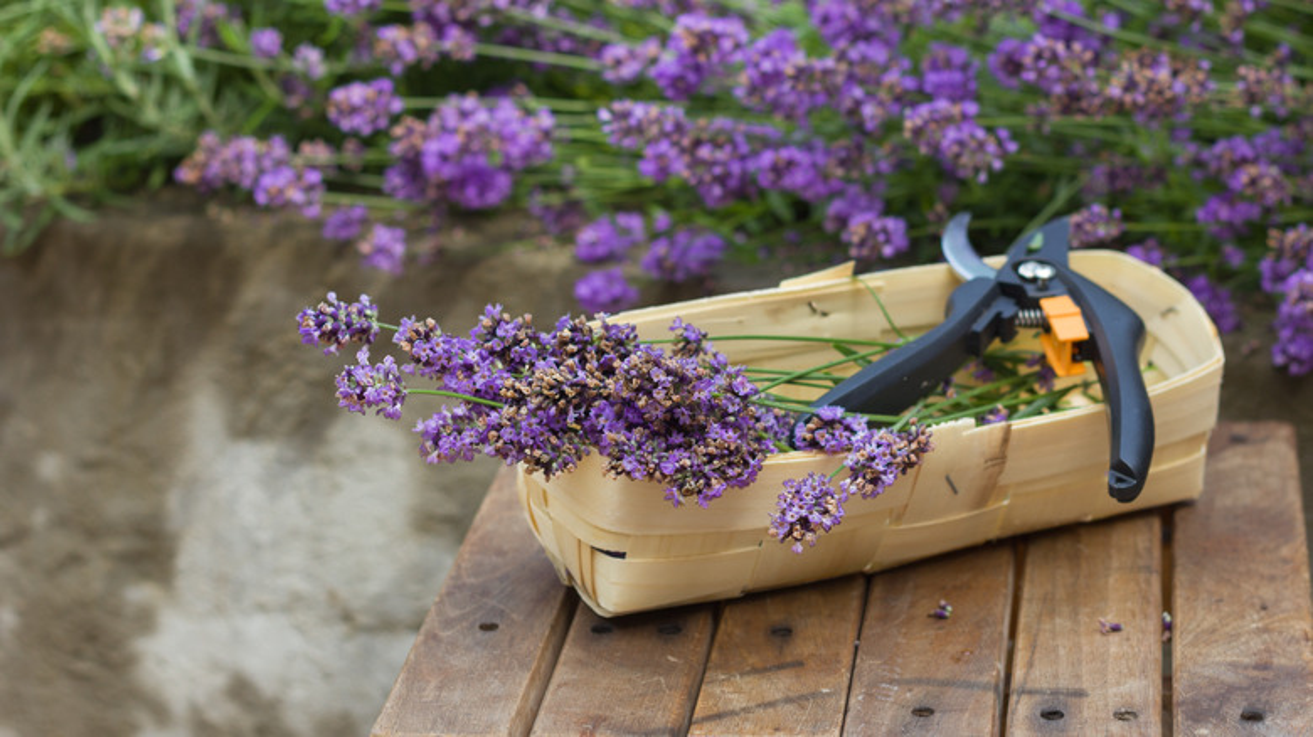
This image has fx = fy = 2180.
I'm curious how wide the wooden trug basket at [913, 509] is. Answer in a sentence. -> Measured across, the wooden trug basket at [913, 509] comes to 12.9 cm.
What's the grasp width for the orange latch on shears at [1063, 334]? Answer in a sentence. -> In reality, the orange latch on shears at [1063, 334] is 2.1 cm wide.
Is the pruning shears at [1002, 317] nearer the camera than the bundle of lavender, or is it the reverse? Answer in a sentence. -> Of the bundle of lavender and the pruning shears at [1002, 317], the one nearer the lens is the bundle of lavender.
